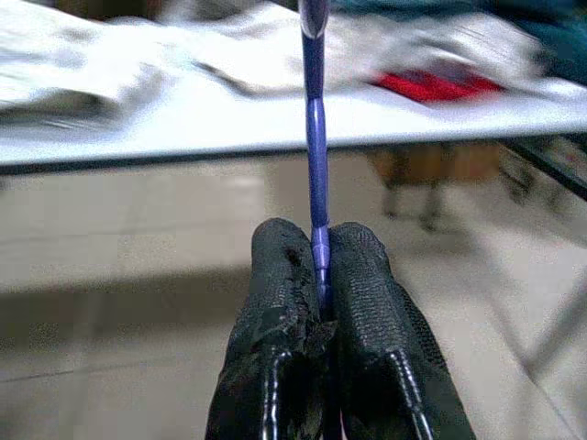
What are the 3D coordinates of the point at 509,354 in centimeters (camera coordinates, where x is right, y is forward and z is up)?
(56.5, 97.7, -35.7)

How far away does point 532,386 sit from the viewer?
91.1 centimetres

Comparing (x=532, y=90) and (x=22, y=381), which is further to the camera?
(x=22, y=381)

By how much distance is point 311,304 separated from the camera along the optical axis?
6.5cm

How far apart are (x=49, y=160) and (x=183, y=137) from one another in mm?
119

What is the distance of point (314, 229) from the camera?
93mm

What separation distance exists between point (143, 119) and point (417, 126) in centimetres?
29.9

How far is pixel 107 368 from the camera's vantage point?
92.3 cm

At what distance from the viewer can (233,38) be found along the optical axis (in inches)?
23.39

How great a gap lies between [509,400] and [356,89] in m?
0.830

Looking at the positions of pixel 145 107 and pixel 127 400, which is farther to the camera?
pixel 127 400

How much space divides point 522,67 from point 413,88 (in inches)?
5.53

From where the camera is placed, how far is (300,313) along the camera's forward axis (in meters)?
0.062

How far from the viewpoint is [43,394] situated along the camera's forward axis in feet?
2.866

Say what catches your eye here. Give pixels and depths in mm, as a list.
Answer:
- purple rod (315,137): 98 mm

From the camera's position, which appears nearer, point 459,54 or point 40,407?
point 459,54

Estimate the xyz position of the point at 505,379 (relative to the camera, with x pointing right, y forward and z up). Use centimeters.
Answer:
(52.4, 92.2, -40.0)

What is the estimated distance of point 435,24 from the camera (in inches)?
18.95
